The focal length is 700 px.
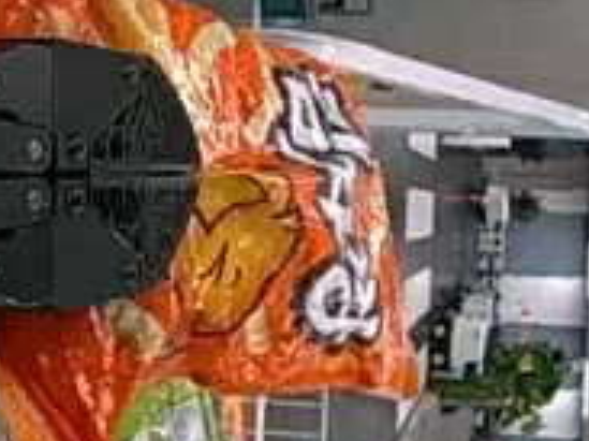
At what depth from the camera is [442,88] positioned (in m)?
0.412

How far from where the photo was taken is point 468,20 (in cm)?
214.3

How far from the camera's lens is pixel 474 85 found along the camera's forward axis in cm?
43.2

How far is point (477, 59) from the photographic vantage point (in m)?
2.135

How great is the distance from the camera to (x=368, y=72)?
376 mm

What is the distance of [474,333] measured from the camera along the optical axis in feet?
28.249

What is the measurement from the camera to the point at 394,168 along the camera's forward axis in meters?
6.303

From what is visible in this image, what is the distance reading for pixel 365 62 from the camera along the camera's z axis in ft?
1.227
